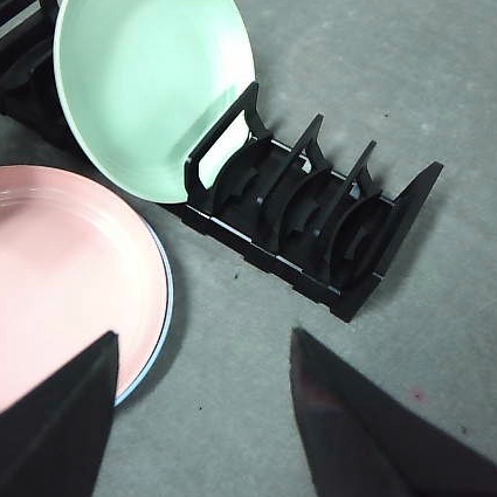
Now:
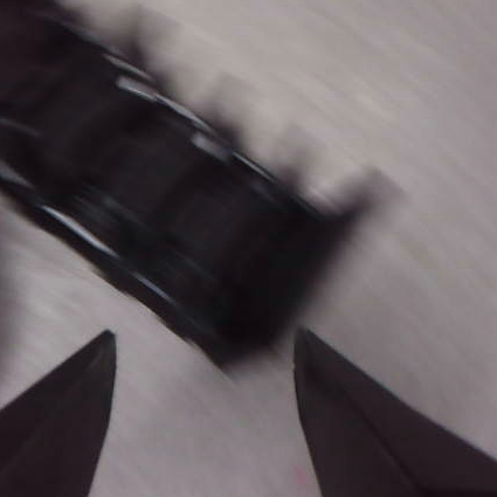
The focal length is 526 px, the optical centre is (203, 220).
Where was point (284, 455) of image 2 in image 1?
[403, 374]
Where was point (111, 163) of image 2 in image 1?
[246, 188]
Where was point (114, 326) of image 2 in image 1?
[264, 294]
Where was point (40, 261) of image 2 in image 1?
[209, 257]
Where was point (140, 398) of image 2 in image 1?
[290, 339]
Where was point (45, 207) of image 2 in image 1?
[210, 217]
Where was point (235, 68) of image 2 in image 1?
[319, 120]
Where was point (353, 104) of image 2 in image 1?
[414, 130]
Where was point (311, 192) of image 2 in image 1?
[392, 194]
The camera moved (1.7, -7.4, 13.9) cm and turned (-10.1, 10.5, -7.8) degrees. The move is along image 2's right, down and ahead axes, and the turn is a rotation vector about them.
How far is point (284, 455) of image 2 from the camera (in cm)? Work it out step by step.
Same point in image 1: (403, 374)
Lens distortion: small
Without the rotation = (403, 374) rotated by (10.1, -10.5, 7.8) degrees = (279, 290)
Shift in y = 290 - 455 = -165 px
Pixels from centre = 290 - 220 = 70 px
Depth = (focal length · move down - pixels from centre · move ahead) / shift = (526 · (-7.4) - 70 · 13.9) / (-165) = (-3892.4 - 973) / (-165) = -4865.4 / (-165) = 29.5 cm
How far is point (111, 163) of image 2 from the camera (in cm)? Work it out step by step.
Same point in image 1: (246, 188)
Lens distortion: small
Without the rotation = (246, 188) rotated by (10.1, -10.5, 7.8) degrees = (160, 93)
Shift in y = 93 - 163 = -70 px
Pixels from centre = 93 - 220 = -127 px
Depth = (focal length · move down - pixels from centre · move ahead) / shift = (526 · (-7.4) - (-127) · 13.9) / (-70) = (-3892.4 - (-1765.3)) / (-70) = -2127.1 / (-70) = 30.4 cm
